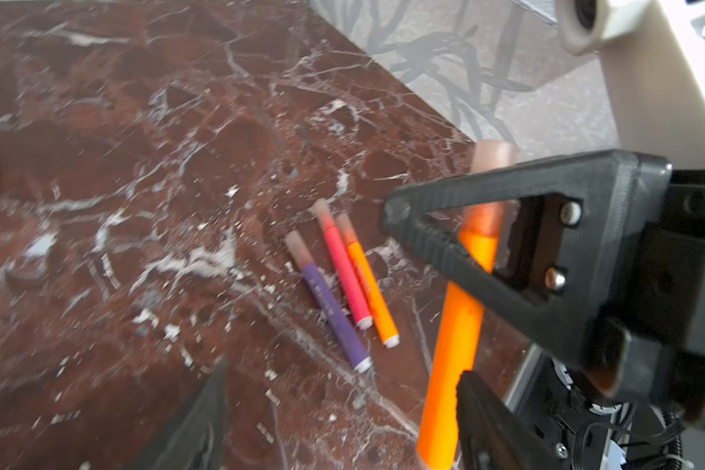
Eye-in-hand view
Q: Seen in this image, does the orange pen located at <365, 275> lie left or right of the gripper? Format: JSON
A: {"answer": "right"}
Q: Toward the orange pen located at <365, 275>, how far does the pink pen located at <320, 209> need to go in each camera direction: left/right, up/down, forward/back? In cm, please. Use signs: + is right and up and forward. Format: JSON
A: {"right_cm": 4.5, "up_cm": -5.8, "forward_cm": -4.1}
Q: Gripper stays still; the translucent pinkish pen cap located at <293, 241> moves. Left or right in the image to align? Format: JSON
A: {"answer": "right"}
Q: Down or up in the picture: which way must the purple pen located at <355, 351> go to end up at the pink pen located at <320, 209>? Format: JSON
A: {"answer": "up"}
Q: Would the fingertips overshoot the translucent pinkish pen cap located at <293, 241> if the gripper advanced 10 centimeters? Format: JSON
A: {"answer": false}
